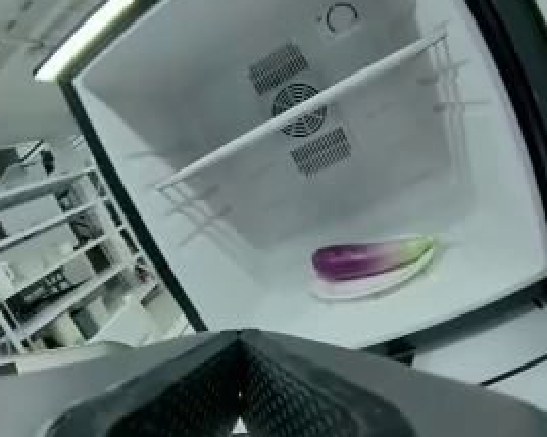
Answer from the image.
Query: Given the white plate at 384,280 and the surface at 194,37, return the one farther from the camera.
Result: The white plate at 384,280
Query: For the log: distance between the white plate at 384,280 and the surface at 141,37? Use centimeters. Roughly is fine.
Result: 41 centimeters
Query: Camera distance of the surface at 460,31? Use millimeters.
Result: 221 millimeters
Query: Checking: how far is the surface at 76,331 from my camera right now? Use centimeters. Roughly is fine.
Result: 257 centimeters
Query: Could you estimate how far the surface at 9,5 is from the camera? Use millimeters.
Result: 1442 millimeters
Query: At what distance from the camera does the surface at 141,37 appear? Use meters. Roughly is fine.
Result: 0.28 meters
